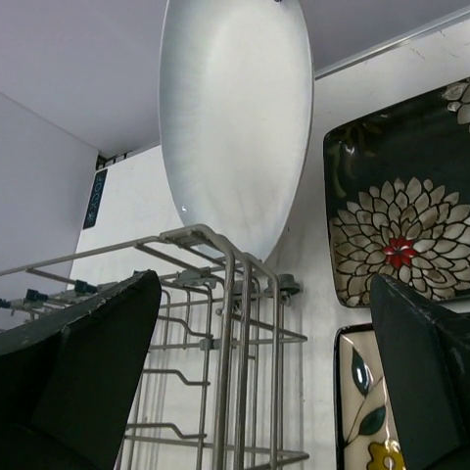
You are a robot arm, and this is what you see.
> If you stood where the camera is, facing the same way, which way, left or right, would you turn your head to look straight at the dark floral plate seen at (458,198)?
right
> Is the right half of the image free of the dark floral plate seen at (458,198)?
no
